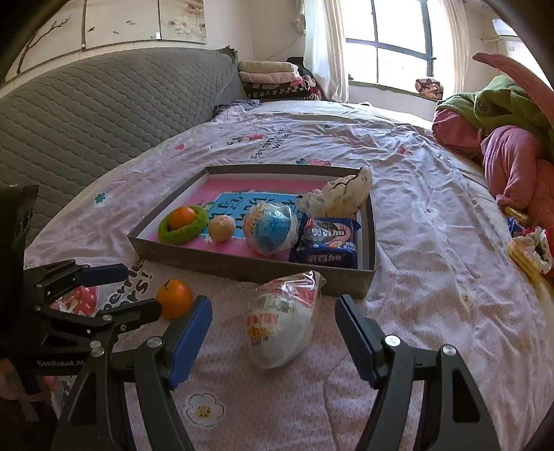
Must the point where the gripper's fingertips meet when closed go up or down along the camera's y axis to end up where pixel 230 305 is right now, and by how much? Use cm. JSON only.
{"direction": "down", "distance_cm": 2.1}

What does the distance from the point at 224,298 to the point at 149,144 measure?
36.56 inches

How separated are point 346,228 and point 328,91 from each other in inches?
99.02

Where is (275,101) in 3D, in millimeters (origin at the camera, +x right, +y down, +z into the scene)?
(-1, -1261, 1597)

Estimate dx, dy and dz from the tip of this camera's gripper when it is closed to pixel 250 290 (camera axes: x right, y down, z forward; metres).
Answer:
(-0.024, 0.009, 0.071)

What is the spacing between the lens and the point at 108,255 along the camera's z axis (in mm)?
269

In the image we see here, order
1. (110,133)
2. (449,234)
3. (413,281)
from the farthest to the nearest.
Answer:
(110,133)
(449,234)
(413,281)

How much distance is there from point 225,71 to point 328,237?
5.617 feet

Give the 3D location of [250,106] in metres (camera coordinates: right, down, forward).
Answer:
(-0.173, -0.944, 1.247)

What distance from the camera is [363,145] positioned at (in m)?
0.507

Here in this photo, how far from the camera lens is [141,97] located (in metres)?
0.656

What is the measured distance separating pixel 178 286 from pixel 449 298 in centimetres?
27.3

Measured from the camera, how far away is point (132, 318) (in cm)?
11.6

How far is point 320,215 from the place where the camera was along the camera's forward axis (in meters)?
0.237

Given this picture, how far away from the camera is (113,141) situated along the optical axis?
591 millimetres

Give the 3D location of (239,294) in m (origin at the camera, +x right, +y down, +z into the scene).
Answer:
(-0.034, 0.049, 0.197)

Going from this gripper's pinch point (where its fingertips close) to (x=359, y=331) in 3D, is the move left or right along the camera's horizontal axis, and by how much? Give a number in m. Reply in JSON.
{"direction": "right", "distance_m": 0.036}

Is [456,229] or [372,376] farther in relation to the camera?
[456,229]

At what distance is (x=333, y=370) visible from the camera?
0.134 metres

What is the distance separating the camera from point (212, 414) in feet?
0.382

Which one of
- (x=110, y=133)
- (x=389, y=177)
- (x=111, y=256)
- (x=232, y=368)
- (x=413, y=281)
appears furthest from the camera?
(x=110, y=133)

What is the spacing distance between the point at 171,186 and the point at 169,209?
0.101 m

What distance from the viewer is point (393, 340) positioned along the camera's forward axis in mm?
72

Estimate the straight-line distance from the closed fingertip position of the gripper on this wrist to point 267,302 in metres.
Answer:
0.007

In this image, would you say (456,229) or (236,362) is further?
(456,229)

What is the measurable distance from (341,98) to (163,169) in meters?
2.403

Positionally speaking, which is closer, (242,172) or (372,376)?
(372,376)
